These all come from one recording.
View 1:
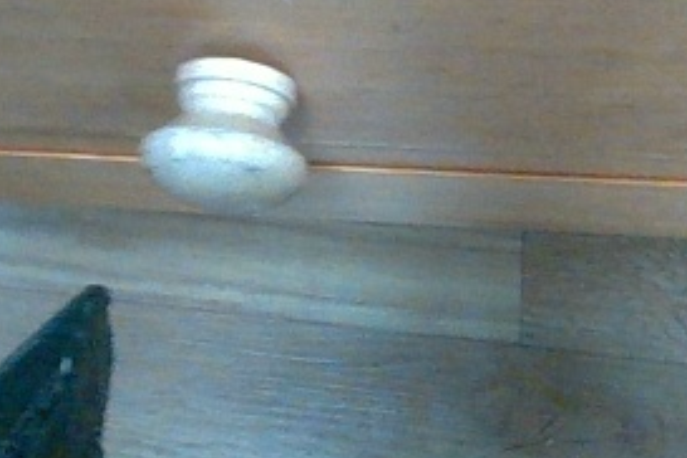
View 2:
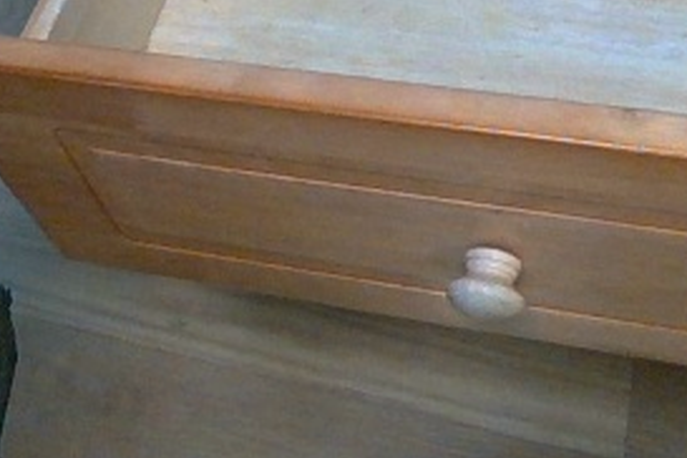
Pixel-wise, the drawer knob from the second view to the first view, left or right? left
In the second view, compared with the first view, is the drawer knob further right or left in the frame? right
